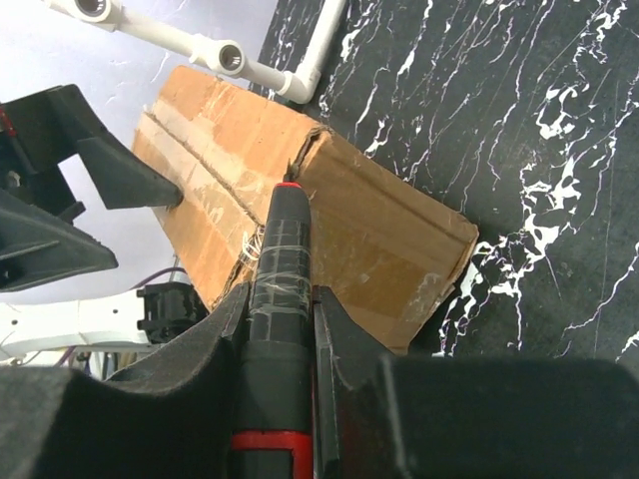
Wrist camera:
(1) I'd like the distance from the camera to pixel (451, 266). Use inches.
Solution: around 14.0 in
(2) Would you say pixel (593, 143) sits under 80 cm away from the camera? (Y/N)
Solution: Y
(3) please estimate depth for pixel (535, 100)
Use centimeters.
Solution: around 35.4 cm
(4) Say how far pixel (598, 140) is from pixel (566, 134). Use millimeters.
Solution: around 23 mm
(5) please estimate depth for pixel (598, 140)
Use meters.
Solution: around 0.312 m
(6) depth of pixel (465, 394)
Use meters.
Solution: around 0.032 m
